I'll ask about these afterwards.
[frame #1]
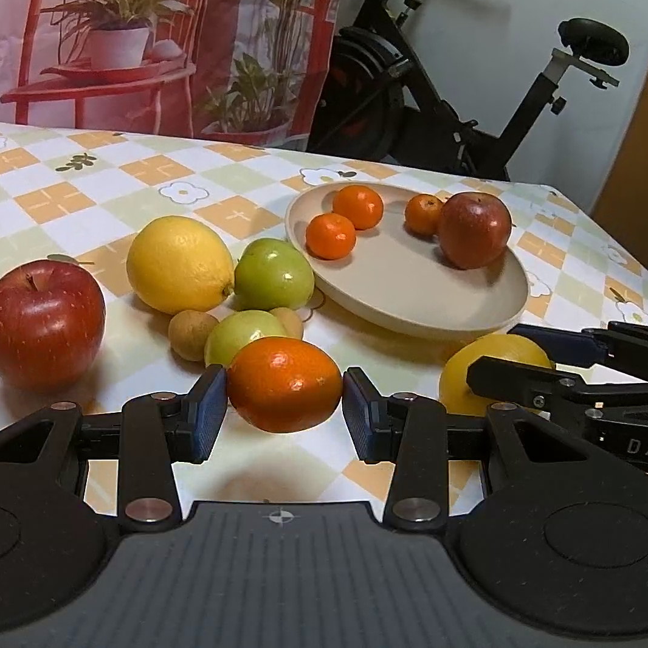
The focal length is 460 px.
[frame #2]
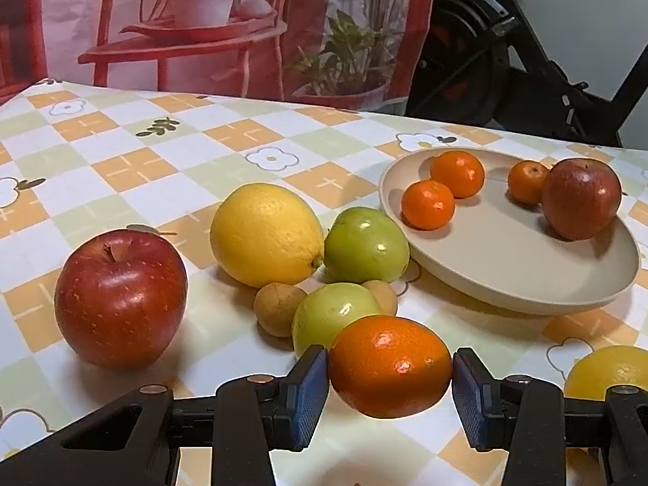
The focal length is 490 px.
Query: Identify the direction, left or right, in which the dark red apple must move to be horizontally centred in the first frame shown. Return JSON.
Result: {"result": "left"}
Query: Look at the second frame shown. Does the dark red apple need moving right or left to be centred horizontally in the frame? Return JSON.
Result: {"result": "right"}
